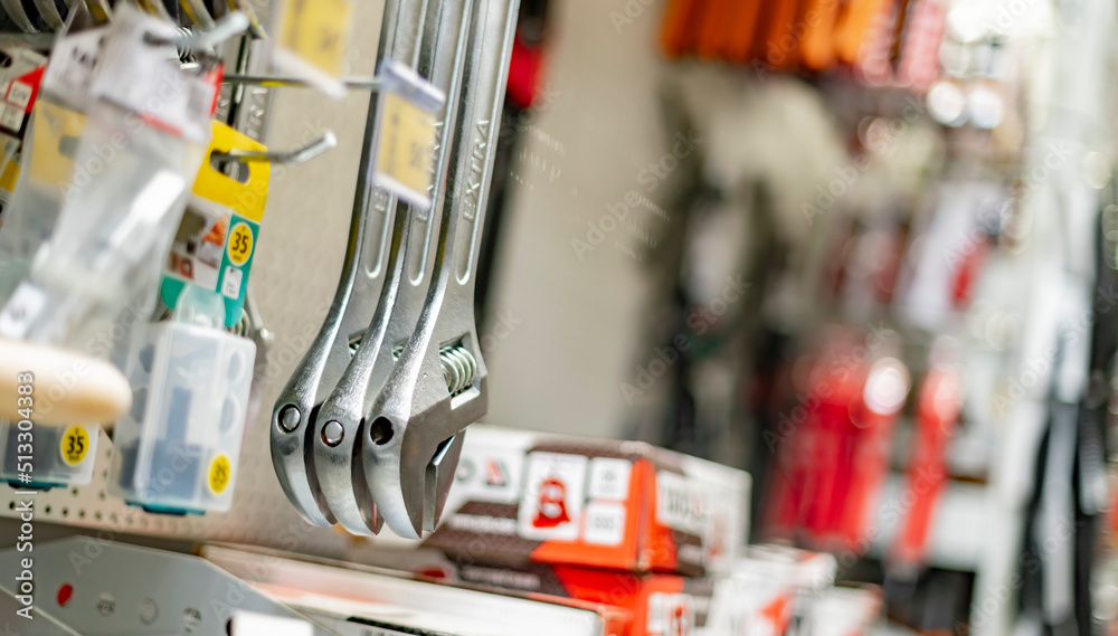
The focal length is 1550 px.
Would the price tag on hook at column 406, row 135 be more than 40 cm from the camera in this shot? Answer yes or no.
yes
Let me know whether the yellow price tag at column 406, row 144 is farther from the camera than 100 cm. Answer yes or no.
no
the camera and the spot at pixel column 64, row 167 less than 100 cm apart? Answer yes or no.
yes
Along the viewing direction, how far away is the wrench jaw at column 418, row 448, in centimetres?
70.2 cm
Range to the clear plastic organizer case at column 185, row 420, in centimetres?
71.6 cm
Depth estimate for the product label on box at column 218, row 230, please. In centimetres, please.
74.8 cm
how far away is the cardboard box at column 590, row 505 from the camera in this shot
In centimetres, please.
95.0 cm
